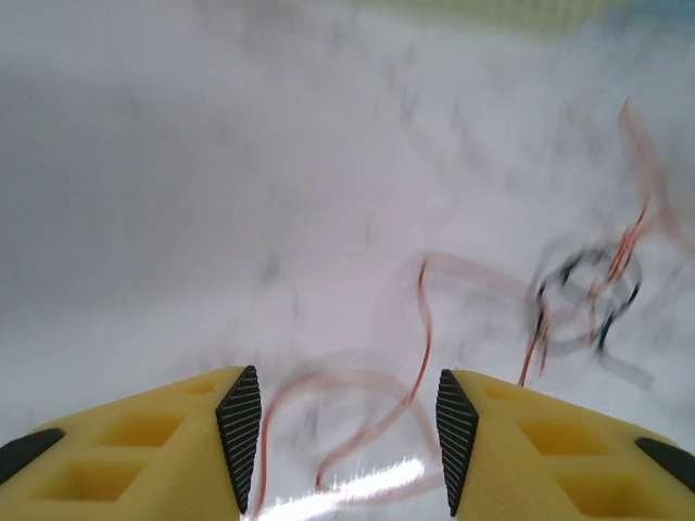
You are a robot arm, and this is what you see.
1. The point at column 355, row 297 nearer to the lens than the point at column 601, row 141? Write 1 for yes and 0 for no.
1
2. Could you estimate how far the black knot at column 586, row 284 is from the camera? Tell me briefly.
Close to 29.2 cm.
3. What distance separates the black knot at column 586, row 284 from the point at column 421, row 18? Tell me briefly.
approx 20.7 cm
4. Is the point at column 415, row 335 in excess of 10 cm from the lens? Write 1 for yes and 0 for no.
1
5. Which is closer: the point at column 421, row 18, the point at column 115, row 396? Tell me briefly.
Looks like the point at column 115, row 396.
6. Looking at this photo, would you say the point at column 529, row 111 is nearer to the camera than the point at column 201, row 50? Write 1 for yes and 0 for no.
0
